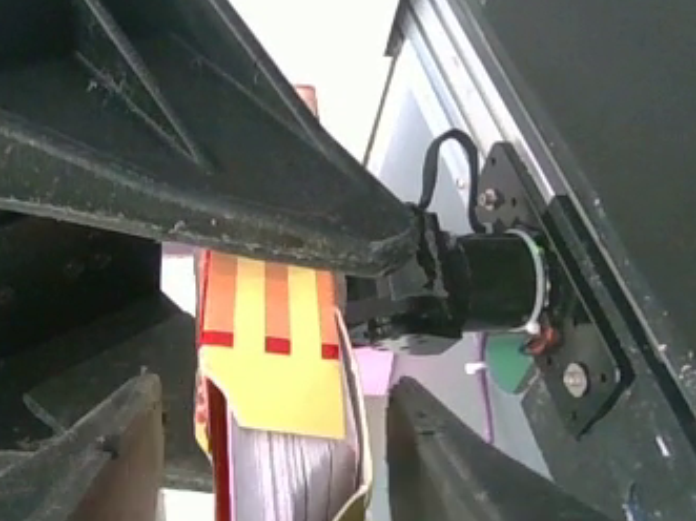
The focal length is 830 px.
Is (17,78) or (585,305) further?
(585,305)

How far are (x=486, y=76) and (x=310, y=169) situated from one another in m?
0.480

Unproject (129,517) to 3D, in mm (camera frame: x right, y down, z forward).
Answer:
(-31, 36, 112)

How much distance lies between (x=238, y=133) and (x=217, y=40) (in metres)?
0.023

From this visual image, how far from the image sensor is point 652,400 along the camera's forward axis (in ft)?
1.452

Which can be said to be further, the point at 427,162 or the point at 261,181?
the point at 427,162

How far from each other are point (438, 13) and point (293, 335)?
0.586 metres

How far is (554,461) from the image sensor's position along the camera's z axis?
537 mm

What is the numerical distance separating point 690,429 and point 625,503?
73mm

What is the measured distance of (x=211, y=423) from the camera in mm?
128

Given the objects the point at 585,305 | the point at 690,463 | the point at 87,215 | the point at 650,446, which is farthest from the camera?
the point at 585,305

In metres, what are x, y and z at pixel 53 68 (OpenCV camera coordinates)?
(-0.056, -0.037, 0.154)

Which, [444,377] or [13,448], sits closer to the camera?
[13,448]

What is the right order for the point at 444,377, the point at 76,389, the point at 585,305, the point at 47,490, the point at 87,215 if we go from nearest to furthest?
1. the point at 47,490
2. the point at 87,215
3. the point at 76,389
4. the point at 585,305
5. the point at 444,377

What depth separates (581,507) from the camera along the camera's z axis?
0.089 m

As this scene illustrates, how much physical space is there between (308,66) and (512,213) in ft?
0.922

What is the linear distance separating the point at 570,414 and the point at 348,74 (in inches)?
15.81

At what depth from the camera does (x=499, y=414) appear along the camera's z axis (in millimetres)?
605

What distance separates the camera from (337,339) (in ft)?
0.444

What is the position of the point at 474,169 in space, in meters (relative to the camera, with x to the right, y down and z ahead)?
(0.085, -0.062, 0.577)

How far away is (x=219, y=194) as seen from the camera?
136mm

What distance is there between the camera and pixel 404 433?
125 millimetres

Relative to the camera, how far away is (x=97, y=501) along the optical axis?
93 mm
